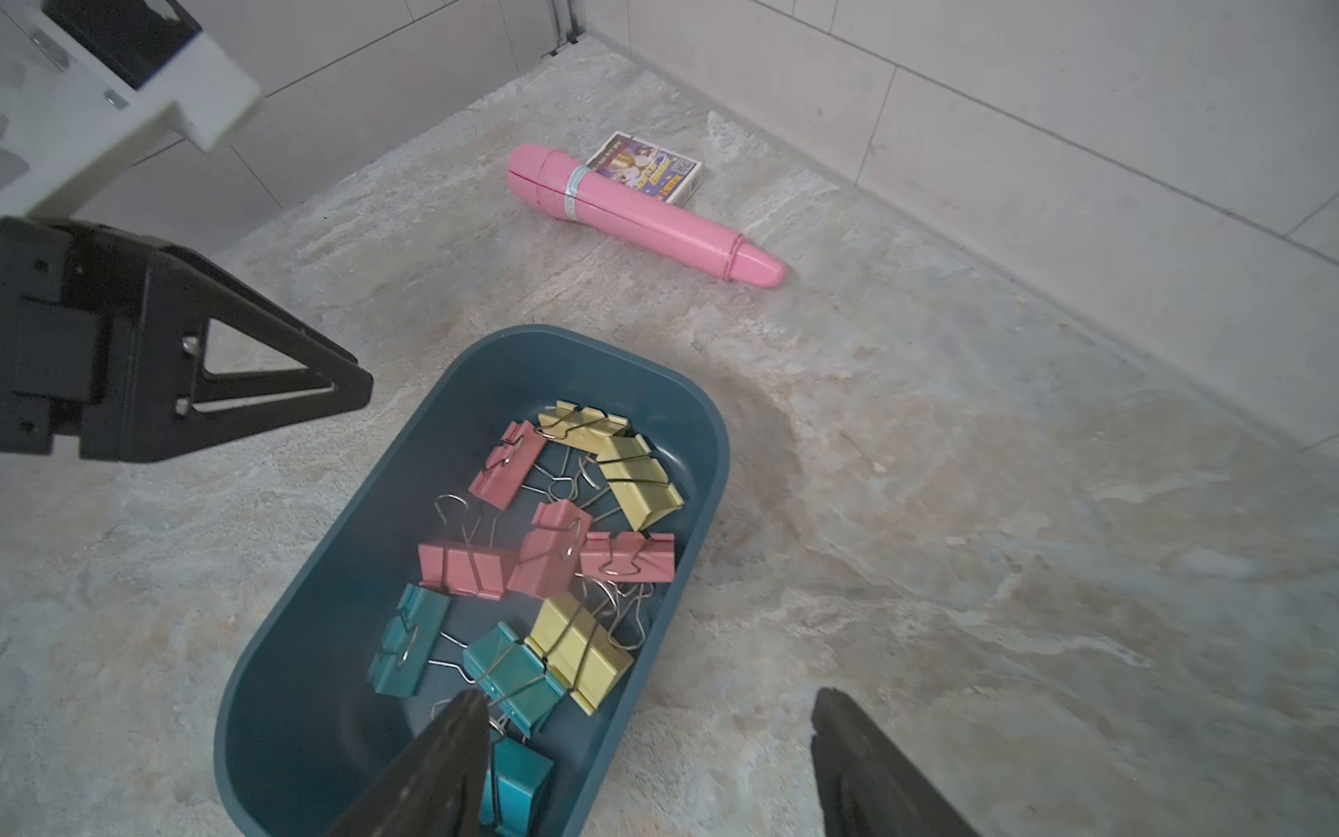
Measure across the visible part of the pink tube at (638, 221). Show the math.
Real size: about 23.2 cm
Edge pixels: (509, 162), (776, 285)
Apparent size = sqrt((776 - 509)^2 + (285 - 162)^2) = 294 px
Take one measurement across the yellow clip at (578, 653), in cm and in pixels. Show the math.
Real size: about 5.1 cm
Edge pixels: (539, 611), (612, 688)
Apparent size = sqrt((612 - 539)^2 + (688 - 611)^2) = 106 px
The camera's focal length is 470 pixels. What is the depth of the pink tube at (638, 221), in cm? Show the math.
Distance = focal length * real size / apparent size = 470 * 23.2 / 294 = 37.1 cm
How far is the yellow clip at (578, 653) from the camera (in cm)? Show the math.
Distance = focal length * real size / apparent size = 470 * 5.1 / 106 = 22.6 cm
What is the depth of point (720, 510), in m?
0.283
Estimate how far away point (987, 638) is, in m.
0.242
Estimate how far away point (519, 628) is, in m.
0.261
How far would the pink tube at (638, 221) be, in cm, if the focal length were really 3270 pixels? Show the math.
Distance = focal length * real size / apparent size = 3270 * 23.2 / 294 = 258.0 cm
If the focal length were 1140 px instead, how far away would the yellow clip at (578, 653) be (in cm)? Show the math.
Distance = focal length * real size / apparent size = 1140 * 5.1 / 106 = 54.8 cm
